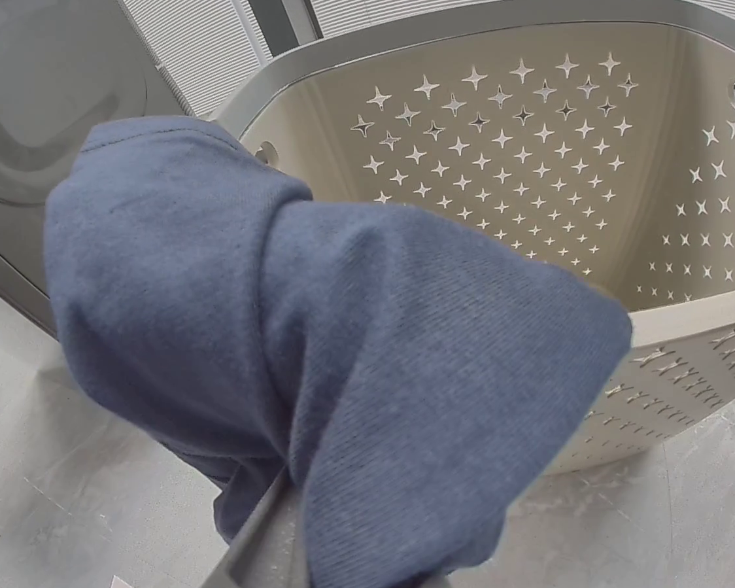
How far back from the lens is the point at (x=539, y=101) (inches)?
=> 9.9 in.
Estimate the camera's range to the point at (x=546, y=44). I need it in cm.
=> 21.7 cm.
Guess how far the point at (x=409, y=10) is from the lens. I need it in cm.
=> 61.6 cm.
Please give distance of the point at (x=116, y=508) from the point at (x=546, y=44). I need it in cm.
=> 75.1 cm.
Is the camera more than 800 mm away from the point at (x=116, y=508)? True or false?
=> False.
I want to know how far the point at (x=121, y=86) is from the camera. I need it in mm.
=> 322 mm.
